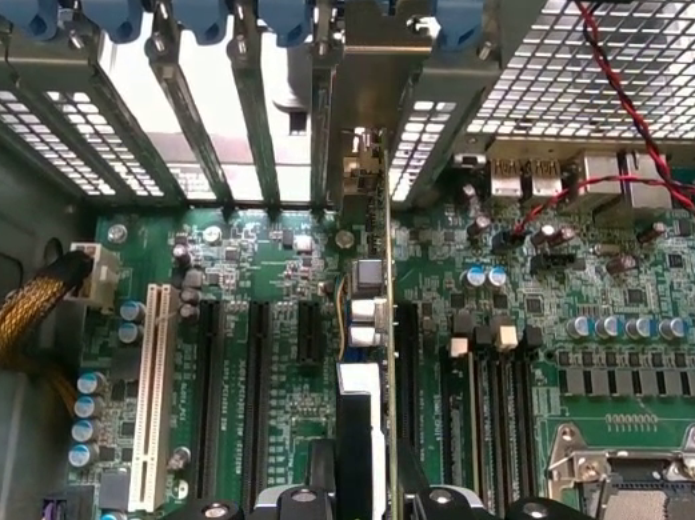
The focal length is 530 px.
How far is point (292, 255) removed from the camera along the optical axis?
230 millimetres

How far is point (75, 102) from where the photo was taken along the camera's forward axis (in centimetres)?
14.4

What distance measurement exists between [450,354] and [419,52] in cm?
11.8

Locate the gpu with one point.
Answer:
(356,446)

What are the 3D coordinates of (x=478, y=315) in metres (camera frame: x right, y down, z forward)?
(0.056, 0.024, 0.229)

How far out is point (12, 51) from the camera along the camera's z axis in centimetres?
12.4

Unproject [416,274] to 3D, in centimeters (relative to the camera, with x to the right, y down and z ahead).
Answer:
(3.0, 0.6, 23.2)

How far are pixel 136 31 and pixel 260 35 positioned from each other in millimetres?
30

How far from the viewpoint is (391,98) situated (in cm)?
14.8

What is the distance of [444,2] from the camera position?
0.120m

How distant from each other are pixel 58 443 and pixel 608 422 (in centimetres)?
22.5

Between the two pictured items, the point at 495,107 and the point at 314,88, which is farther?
the point at 495,107

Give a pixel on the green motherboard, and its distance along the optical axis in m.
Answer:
(590, 335), 0.231 m

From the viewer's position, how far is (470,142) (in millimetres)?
213

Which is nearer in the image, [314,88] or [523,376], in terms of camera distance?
[314,88]

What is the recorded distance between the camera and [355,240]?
0.234 m

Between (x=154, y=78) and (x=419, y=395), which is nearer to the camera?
(x=154, y=78)

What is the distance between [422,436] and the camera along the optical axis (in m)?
0.215

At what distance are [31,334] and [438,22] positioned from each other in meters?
0.145
